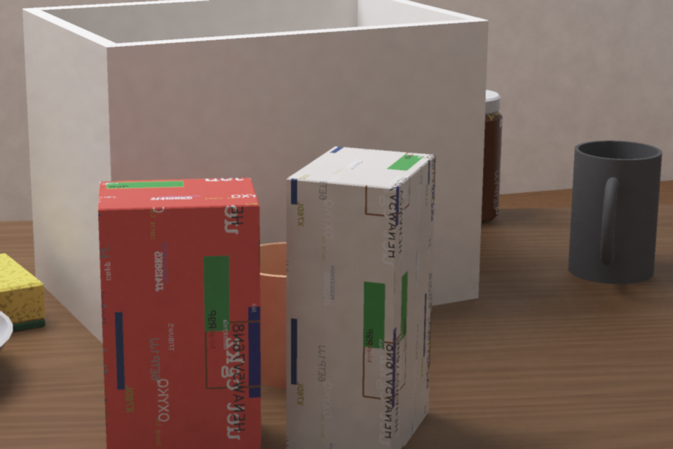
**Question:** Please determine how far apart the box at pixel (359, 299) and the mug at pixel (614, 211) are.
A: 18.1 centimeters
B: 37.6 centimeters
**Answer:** B

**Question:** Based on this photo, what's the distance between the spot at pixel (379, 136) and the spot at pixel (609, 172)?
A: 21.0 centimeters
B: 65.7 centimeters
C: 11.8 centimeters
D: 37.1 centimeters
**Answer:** A

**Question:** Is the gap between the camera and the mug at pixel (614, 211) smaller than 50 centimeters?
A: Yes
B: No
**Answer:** B

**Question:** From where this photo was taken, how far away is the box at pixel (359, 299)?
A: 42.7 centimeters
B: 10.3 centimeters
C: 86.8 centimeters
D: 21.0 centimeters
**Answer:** C

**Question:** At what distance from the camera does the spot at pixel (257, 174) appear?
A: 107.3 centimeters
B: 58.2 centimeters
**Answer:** A

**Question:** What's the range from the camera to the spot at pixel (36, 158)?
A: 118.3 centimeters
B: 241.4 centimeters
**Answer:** A

